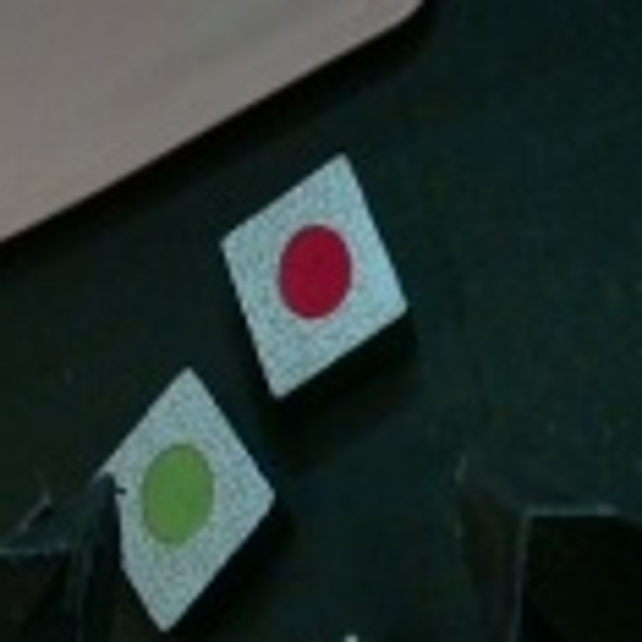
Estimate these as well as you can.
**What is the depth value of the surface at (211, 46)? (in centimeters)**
The depth is 26.6 centimeters.

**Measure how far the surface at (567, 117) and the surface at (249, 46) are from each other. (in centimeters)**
Roughly 9.3 centimeters in a straight line.

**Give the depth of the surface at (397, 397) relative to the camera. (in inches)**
8.7 inches or so.

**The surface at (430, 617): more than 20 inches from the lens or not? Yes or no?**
no

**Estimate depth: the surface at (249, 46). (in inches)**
It's 10.3 inches away.

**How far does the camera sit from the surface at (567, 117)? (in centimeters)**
Roughly 23.6 centimeters from the viewpoint.

